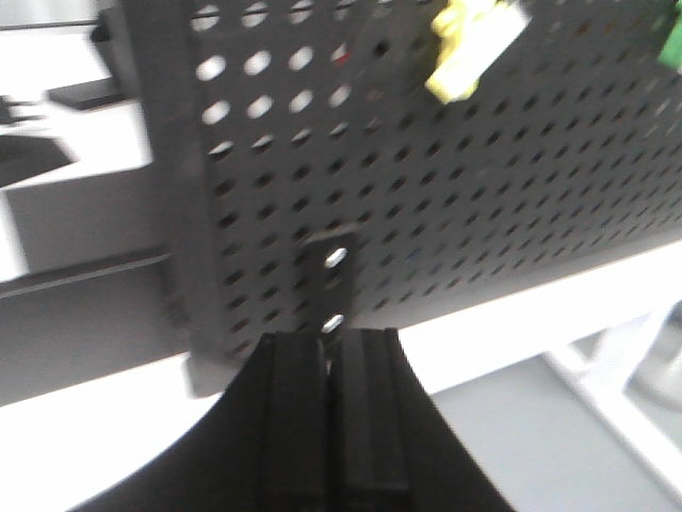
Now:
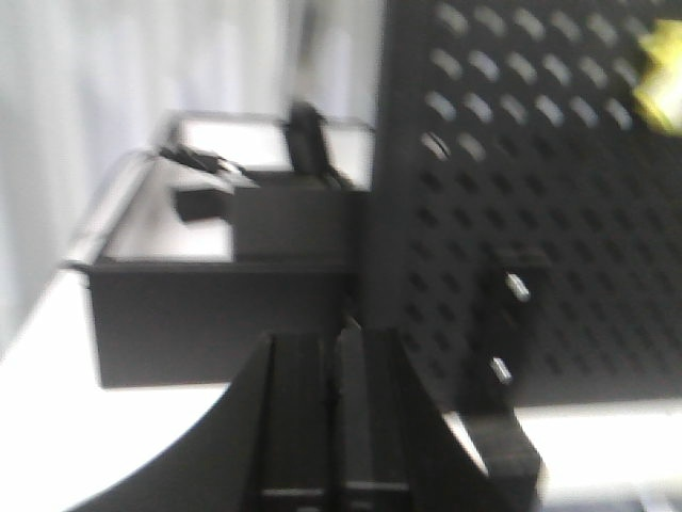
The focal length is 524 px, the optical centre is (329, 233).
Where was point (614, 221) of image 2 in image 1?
[415, 181]
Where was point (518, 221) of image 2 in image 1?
[322, 201]
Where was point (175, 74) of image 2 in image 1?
out of view
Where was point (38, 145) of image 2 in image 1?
out of view
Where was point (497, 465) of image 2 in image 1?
hidden
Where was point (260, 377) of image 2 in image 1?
on the gripper
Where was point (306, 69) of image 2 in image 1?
out of view
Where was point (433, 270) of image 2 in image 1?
[245, 260]
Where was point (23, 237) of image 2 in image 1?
out of view
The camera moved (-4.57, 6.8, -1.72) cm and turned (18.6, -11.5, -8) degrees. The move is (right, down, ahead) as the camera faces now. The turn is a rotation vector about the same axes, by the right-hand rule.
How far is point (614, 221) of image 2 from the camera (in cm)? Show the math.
Same point in image 1: (415, 181)
Lens distortion: small
With the camera's turn undone = (415, 181) rotated by (-18.6, 11.5, 8) degrees = (527, 377)
Shift in y = 377 - 221 = 156 px
Pixels from centre = 377 - 233 = 144 px
Depth = (focal length × move down - pixels from centre × move ahead) / shift = (524 × 6.8 - 144 × (-1.72)) / 156 = (3563.2 - (-247.68)) / 156 = 3810.88 / 156 = 24.4 cm
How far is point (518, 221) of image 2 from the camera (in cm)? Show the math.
Same point in image 1: (322, 201)
Lens distortion: small
With the camera's turn undone = (322, 201) rotated by (-18.6, 11.5, 8) degrees = (423, 382)
Shift in y = 382 - 221 = 161 px
Pixels from centre = 382 - 233 = 149 px
Depth = (focal length × move down - pixels from centre × move ahead) / shift = (524 × 6.8 - 149 × (-1.72)) / 161 = (3563.2 - (-256.28)) / 161 = 3819.48 / 161 = 23.7 cm
